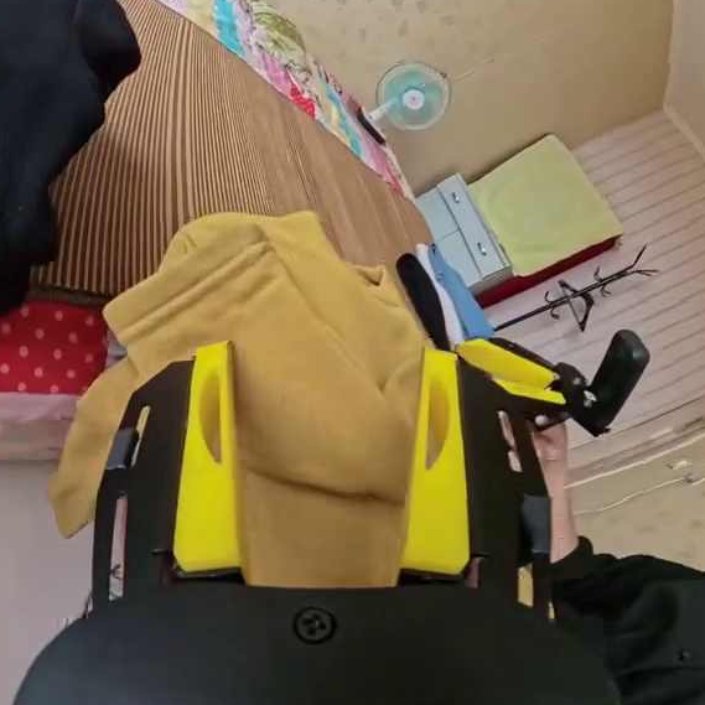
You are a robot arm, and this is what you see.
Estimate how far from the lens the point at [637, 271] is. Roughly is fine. About 257cm.
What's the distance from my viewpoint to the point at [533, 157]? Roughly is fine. About 278cm from the camera.
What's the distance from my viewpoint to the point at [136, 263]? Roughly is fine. About 37cm.
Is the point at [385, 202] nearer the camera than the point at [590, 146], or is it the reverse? The point at [385, 202] is nearer.
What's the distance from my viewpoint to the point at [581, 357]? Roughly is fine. It's 296cm away.
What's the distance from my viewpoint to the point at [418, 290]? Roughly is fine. 111cm or so.
